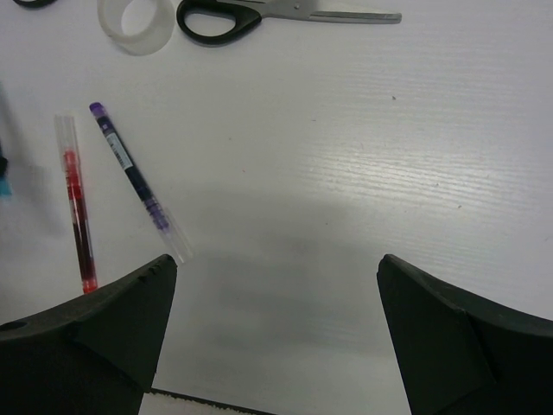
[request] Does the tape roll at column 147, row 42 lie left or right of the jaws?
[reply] Left
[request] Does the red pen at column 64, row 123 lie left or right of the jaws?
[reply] Left
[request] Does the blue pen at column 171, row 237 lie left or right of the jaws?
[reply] Left
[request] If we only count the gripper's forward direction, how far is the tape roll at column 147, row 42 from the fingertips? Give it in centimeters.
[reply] 18.2 cm
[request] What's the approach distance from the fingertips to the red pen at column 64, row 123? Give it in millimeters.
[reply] 148 mm
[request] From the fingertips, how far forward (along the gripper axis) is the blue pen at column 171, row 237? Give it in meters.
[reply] 0.074 m
